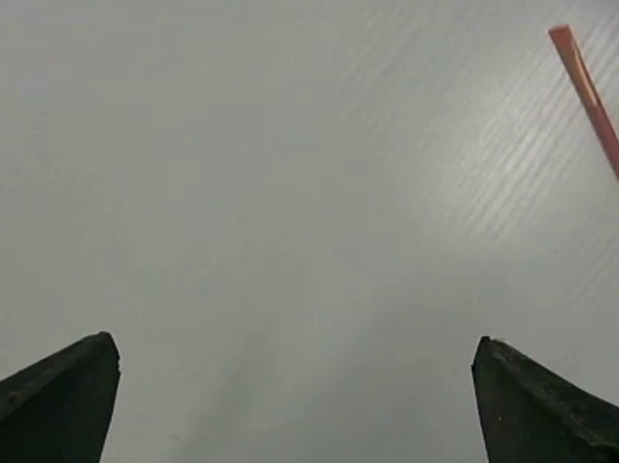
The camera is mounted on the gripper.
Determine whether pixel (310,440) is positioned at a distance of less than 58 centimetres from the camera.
Yes.
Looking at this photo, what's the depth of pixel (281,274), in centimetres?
31.1 centimetres.
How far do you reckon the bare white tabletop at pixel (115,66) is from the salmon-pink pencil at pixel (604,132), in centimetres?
23.1 centimetres.
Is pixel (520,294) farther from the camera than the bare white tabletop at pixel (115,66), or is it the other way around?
The bare white tabletop at pixel (115,66).
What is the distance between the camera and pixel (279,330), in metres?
0.310 metres.
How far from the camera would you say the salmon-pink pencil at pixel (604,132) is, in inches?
11.1 inches.
